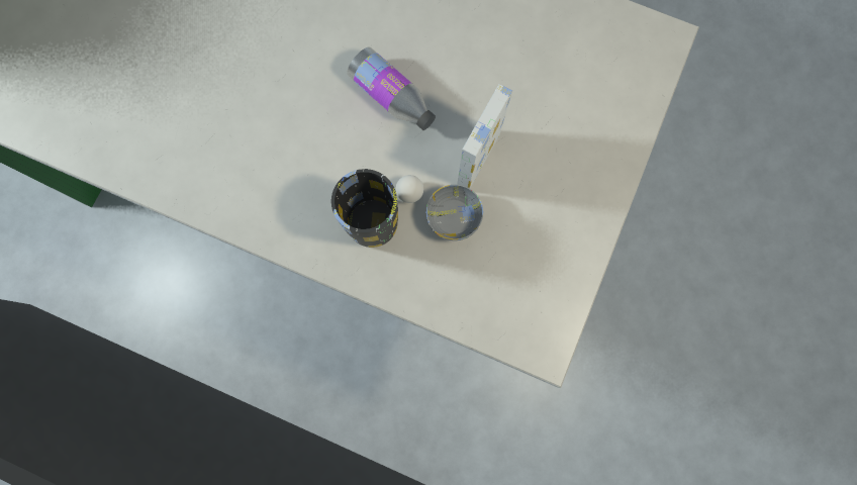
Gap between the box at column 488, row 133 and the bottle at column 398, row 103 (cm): 7.8 cm
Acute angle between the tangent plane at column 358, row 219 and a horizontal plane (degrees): 0°
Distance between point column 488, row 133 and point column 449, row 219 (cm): 18.6 cm
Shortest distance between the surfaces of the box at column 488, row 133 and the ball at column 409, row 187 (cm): 5.3 cm
